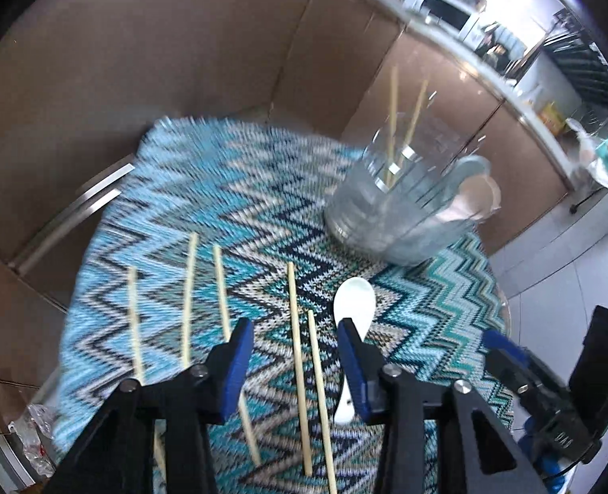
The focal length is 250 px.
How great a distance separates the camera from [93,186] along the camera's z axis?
236 millimetres

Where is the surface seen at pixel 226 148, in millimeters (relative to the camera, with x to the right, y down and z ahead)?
(-98, -127, 284)

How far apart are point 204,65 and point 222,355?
0.365 metres

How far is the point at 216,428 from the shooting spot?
0.138 metres

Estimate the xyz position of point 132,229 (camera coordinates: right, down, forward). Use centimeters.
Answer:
(-16.3, -1.9, 19.3)

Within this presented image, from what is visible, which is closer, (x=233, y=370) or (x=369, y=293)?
(x=233, y=370)

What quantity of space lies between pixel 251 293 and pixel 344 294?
83 millimetres

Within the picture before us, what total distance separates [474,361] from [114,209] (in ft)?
1.555

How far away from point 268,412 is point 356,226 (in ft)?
0.604

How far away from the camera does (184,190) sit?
23.4 centimetres

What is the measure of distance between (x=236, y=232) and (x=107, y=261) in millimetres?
130

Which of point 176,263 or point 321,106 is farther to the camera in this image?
point 321,106

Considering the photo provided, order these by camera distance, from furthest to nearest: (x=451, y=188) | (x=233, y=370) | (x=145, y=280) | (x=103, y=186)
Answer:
1. (x=103, y=186)
2. (x=451, y=188)
3. (x=145, y=280)
4. (x=233, y=370)

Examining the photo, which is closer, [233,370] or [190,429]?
[190,429]

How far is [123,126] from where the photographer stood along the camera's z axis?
0.224m

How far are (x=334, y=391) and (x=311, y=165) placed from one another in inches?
10.45

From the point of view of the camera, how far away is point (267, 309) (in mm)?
203

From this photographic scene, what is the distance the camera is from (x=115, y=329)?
14.6cm

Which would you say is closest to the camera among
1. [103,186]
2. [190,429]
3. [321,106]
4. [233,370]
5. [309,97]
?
[190,429]

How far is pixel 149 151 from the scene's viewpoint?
245 mm

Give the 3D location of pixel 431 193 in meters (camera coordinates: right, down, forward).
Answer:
(0.115, -0.049, 0.196)

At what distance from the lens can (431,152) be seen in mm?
201

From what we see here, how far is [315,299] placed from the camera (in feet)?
0.729
